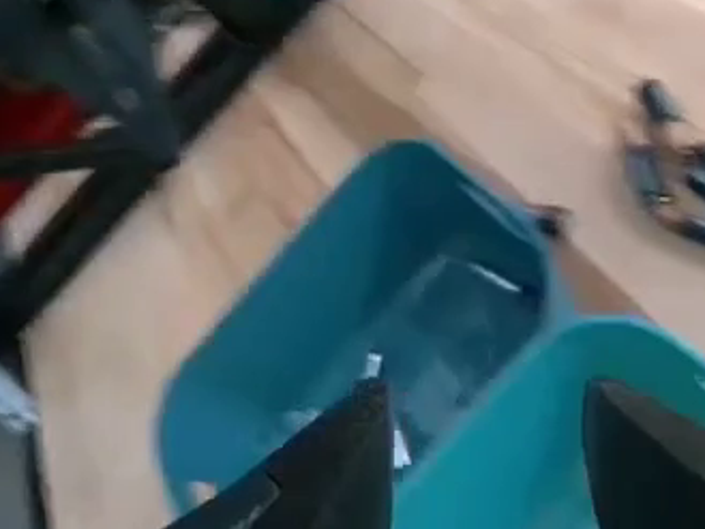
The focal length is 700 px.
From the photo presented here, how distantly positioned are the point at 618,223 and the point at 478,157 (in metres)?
0.104

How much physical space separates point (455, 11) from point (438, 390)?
10.59 inches

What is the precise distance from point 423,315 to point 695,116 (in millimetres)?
173

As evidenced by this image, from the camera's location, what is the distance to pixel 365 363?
39.3cm

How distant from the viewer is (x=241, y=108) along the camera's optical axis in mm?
600

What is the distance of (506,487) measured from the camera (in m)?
0.276

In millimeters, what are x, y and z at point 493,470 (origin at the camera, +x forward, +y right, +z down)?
(268, 56, 81)

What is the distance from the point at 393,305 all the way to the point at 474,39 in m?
0.190

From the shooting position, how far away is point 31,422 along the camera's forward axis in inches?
23.66

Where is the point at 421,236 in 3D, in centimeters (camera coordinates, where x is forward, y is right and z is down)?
(37.8, 3.8, -1.5)

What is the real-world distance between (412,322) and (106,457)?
27.0 centimetres

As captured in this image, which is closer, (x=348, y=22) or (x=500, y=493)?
(x=500, y=493)

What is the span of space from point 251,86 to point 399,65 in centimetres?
16.2

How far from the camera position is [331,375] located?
15.76 inches

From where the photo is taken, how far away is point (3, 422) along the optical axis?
0.624 metres

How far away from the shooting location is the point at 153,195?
2.071 ft

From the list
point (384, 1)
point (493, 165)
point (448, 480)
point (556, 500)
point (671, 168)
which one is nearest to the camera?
point (448, 480)

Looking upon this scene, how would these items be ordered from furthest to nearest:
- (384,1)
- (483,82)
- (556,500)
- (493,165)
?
(384,1), (483,82), (493,165), (556,500)

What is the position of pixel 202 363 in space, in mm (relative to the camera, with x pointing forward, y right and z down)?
(363, -75, 50)

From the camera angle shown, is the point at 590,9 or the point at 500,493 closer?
the point at 500,493

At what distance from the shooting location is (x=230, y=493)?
0.225 feet

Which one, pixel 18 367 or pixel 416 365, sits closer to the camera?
pixel 416 365

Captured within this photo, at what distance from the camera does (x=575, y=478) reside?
11.34 inches
